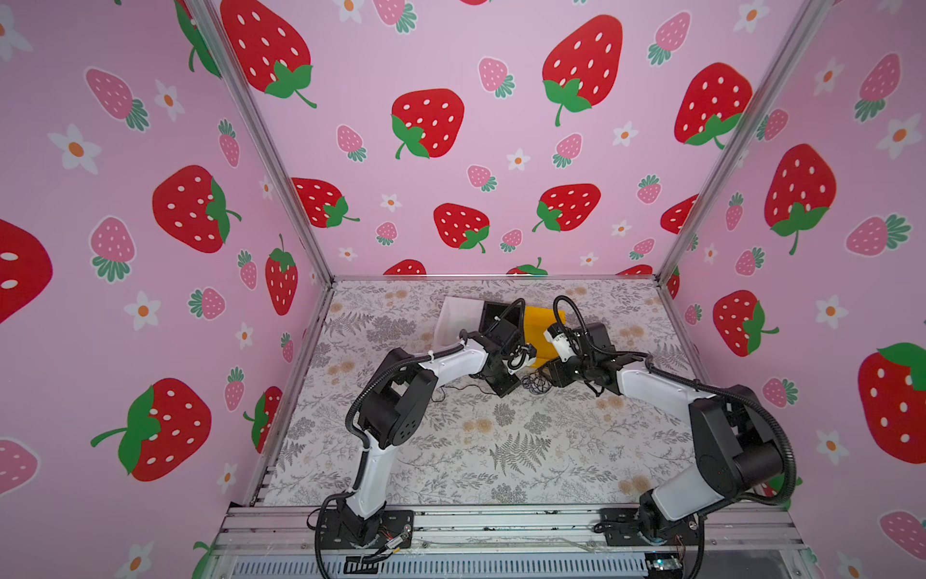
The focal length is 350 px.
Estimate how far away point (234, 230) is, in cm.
79.3
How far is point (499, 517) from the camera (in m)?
0.77
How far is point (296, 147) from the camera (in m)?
0.93
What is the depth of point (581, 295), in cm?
119.6
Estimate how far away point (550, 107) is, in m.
0.85
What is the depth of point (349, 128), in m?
0.89
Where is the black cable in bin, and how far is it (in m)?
(497, 333), 0.802 m
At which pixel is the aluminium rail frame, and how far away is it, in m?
(248, 541), 0.739 m
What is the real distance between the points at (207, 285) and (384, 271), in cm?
58.9
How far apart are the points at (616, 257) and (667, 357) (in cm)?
38.0
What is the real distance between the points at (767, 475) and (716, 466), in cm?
5.8
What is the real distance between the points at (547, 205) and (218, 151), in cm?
83.1
